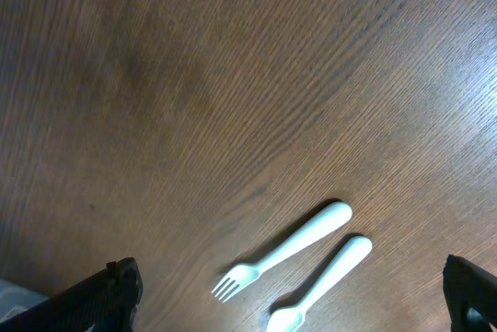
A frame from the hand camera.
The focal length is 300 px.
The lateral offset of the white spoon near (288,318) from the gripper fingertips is 3 millimeters to the right.
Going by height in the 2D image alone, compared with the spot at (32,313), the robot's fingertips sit higher.
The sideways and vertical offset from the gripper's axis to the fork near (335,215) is 41 millimeters to the right and 68 millimeters down.
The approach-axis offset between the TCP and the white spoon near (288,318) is 142 millimeters.
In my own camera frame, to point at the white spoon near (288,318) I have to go down.
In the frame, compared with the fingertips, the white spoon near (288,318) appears lower.
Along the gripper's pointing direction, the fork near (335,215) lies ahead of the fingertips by 135 millimeters.
